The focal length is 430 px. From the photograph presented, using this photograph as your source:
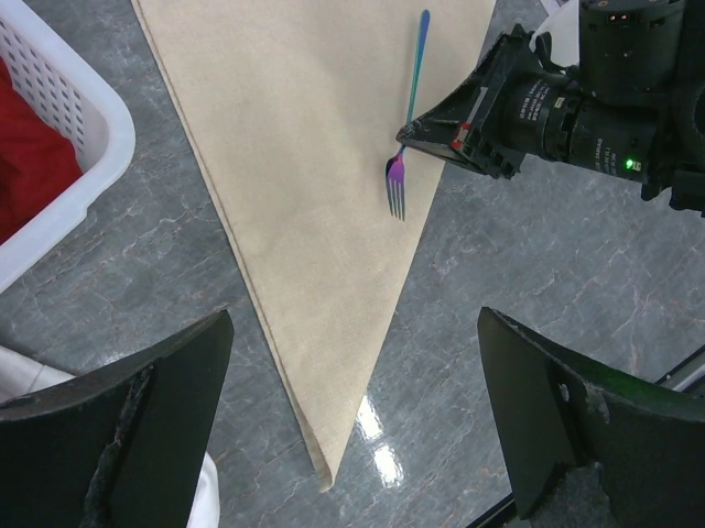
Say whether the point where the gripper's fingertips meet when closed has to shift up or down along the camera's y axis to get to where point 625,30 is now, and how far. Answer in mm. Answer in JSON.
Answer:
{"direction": "up", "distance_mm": 135}

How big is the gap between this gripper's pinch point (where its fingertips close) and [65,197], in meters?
0.191

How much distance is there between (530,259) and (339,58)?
0.294m

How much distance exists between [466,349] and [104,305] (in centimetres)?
33.2

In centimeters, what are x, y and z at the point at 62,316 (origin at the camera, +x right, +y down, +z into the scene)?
(-22.2, 3.8, 31.9)

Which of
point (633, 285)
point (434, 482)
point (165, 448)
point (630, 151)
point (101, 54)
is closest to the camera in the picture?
point (165, 448)

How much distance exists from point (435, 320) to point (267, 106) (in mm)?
259

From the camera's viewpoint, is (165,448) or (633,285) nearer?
(165,448)

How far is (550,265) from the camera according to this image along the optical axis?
1.616ft

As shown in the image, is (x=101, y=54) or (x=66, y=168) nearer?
(x=66, y=168)

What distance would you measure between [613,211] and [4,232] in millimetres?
614

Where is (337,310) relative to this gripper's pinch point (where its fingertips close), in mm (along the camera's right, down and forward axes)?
(-18, 23, 246)

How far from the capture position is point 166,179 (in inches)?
13.92

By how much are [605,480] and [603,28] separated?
22.7 cm

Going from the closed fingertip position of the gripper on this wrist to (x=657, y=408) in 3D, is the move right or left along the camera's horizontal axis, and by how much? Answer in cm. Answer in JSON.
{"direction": "right", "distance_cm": 4.7}

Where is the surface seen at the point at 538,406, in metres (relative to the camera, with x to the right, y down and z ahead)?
(0.042, 0.033, 0.100)

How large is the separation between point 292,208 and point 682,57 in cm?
28.7

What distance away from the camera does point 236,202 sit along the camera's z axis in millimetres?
371

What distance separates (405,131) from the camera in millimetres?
387

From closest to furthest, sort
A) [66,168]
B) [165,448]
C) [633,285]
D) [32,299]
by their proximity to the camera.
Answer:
[165,448]
[66,168]
[32,299]
[633,285]

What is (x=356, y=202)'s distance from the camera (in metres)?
0.412

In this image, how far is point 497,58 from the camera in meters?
0.310

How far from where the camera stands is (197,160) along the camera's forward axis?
1.189 ft

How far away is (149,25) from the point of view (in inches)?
14.08

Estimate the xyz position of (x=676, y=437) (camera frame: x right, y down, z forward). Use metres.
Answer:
(0.042, 0.023, 0.056)

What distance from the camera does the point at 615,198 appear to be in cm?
54.1

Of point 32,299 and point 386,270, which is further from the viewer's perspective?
point 386,270
